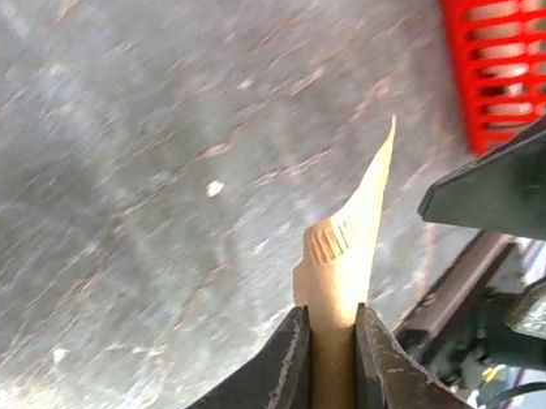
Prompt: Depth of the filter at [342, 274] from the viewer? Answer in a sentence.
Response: It's about 12 cm away.

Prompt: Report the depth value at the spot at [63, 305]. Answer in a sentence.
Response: I'd estimate 22 cm.

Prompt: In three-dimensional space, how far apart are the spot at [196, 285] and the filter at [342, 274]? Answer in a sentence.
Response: They're about 15 cm apart.

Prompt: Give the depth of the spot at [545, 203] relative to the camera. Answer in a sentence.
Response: I'd estimate 21 cm.

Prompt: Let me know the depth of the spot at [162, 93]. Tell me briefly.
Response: Approximately 25 cm.

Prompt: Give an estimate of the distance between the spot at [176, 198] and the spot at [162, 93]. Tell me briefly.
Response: Best guess: 4 cm.

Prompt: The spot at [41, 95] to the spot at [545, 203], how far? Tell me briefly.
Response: About 19 cm apart.

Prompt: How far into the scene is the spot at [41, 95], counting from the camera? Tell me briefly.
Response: About 21 cm.

